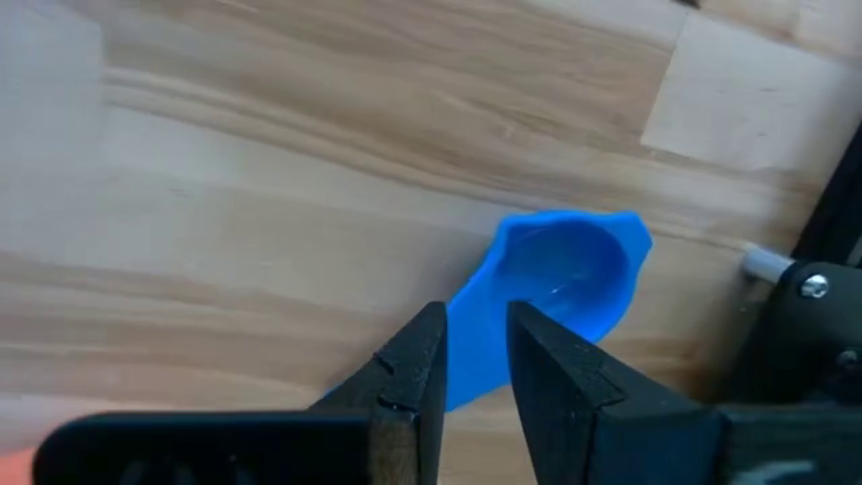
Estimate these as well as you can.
(1) Is the light blue cup rightward of where the gripper currently is?
Solution: yes
(2) Ignoring left-right and up-down, how far ahead of the fingers along the gripper's pointing direction is the light blue cup, in millimetres?
Solution: 42
